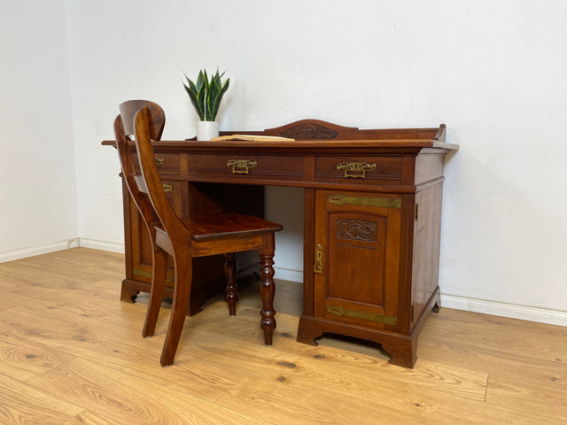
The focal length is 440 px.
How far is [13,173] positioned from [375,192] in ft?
8.22

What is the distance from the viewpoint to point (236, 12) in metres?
2.46

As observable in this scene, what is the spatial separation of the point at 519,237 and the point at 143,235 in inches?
67.6

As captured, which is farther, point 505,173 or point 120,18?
point 120,18

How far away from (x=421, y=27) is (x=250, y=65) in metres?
0.92

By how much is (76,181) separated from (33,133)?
0.46m

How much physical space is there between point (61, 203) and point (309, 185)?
2330 mm

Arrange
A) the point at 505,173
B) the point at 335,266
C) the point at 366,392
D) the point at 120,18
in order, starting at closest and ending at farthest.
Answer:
the point at 366,392, the point at 335,266, the point at 505,173, the point at 120,18

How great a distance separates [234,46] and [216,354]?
170 centimetres

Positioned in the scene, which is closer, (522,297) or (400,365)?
(400,365)

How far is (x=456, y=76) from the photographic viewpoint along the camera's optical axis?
1.97 m

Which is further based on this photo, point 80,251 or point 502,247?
point 80,251

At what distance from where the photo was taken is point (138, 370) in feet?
4.89

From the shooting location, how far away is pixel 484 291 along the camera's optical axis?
2.04m

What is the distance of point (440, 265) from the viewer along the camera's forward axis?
2.12 meters

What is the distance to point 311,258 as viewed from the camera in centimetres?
167

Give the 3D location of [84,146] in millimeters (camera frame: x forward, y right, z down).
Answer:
(3217, -1451, -482)

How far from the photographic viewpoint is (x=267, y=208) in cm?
250

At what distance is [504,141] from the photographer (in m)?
1.92

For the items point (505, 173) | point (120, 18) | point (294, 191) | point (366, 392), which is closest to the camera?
point (366, 392)

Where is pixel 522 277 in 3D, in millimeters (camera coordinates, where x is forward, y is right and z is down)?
(1957, 1060, 289)

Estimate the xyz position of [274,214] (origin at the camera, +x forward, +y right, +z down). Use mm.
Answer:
(2484, -52, 12)

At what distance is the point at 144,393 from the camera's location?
53.2 inches
